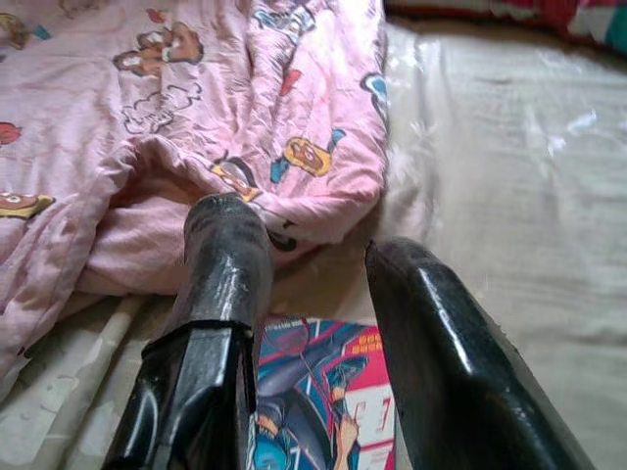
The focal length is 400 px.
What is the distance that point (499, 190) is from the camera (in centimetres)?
50.2

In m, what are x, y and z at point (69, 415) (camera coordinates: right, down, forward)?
(-0.194, 0.148, 0.319)

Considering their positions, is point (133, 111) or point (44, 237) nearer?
point (44, 237)

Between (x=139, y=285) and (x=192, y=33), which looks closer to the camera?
(x=139, y=285)

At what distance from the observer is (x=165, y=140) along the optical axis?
1.344ft

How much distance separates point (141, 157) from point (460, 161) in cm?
41.1

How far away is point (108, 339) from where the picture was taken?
1.160 ft

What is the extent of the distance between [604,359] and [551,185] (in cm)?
24.3

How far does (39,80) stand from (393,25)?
2.281 feet

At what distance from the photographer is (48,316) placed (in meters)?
0.344

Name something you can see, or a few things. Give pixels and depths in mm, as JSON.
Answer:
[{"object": "magazine", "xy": [313, 393], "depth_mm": 328}]

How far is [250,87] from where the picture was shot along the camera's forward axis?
63.4 cm

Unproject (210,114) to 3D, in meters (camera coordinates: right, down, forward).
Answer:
(-0.149, -0.183, 0.592)

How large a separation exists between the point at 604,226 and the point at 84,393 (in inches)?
22.66

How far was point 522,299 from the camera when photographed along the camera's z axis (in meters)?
0.394

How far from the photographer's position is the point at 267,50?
674mm

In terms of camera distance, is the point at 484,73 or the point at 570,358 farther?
the point at 484,73

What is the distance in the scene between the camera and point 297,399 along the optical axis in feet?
1.068
